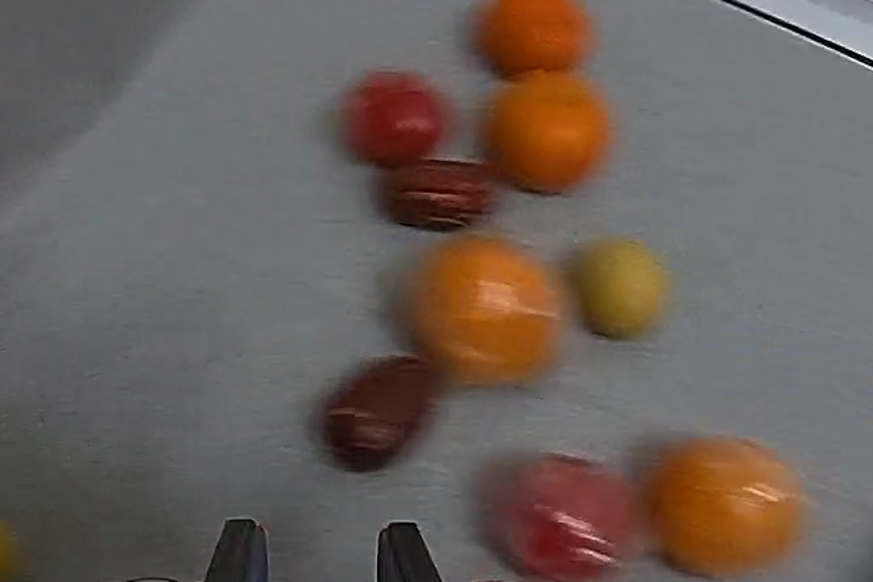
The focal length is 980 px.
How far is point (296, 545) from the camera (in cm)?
23.0
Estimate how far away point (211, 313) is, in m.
0.27
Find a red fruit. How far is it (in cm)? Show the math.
Pixel: (394, 118)
Edges: (343, 119), (449, 119)
Span in pixels = 449 - 343 = 106 px
Physical span ≈ 3.2 cm
Distance = focal length · physical span / span in pixels = 980 · 3.2 / 106 = 29.6 cm
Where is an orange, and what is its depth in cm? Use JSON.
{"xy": [549, 124], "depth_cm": 28.4}
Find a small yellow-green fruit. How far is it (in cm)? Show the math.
Pixel: (621, 285)
Edges: (621, 239), (621, 338)
Span in pixels = 338 - 239 = 99 px
Physical span ≈ 2.8 cm
Distance = focal length · physical span / span in pixels = 980 · 2.8 / 99 = 27.7 cm
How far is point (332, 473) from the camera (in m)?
0.24
